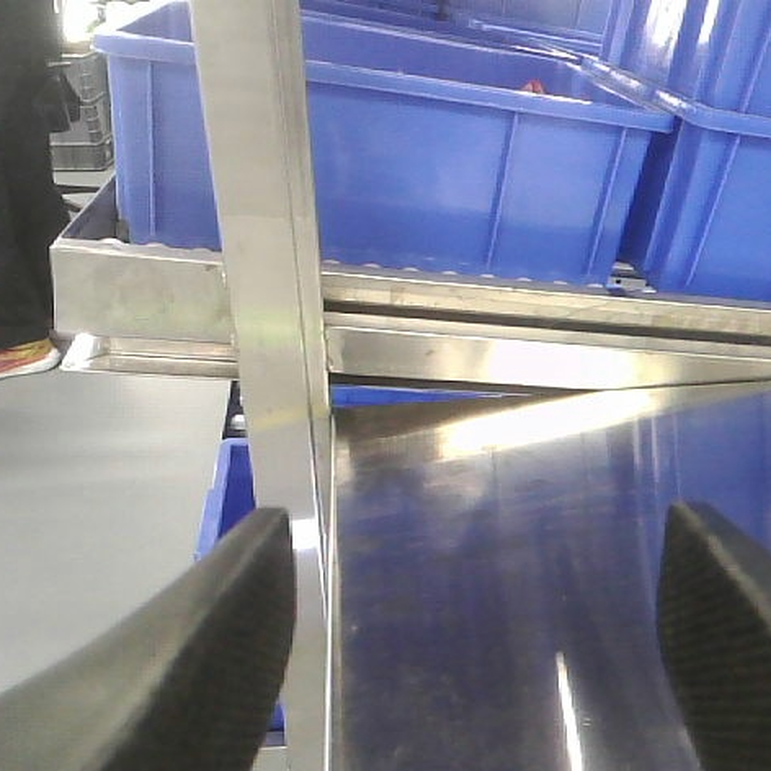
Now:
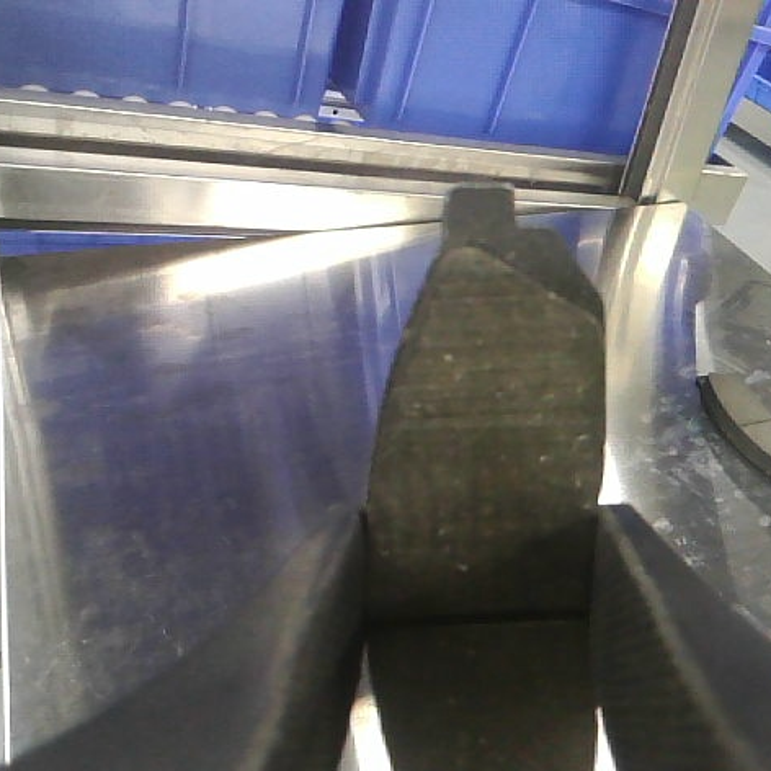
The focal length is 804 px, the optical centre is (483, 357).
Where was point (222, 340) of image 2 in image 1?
[522, 491]
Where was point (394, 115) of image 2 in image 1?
[683, 280]
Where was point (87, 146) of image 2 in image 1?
[412, 312]
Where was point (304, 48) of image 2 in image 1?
[599, 225]
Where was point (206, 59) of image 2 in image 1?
[512, 237]
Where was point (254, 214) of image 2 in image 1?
[548, 374]
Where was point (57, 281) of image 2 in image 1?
[380, 430]
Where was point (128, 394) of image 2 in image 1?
[437, 537]
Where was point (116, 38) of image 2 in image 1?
[440, 223]
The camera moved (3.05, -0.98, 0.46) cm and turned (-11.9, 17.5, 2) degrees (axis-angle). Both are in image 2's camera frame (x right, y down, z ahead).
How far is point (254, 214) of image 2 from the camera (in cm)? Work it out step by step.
Match in image 1: (548, 374)
Lens distortion: small
Corrected for the turn = (548, 374) rotated by (11.9, -17.5, -2) degrees = (295, 204)
Shift in x = 295 - 254 = 41 px
Pixels from centre = 295 - 483 = -188 px
Depth = (focal length * move right - pixels from centre * move ahead) / shift = (804 * 3.05 - (-188) * 0.46) / 41 = (2452.2 - (-86.48)) / 41 = 2538.68 / 41 = 61.9 cm
